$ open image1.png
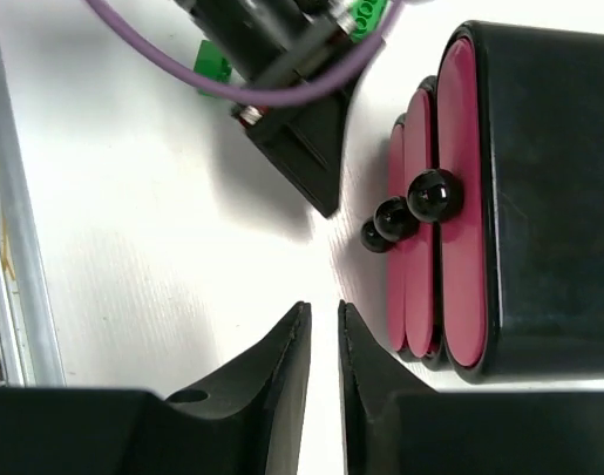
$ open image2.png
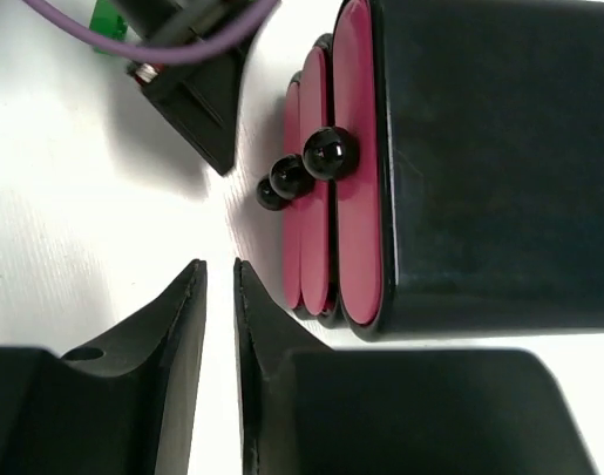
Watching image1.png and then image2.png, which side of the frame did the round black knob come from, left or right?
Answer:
Right.
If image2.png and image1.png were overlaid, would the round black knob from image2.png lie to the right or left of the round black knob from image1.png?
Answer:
Left.
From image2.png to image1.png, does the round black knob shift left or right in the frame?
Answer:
Right.
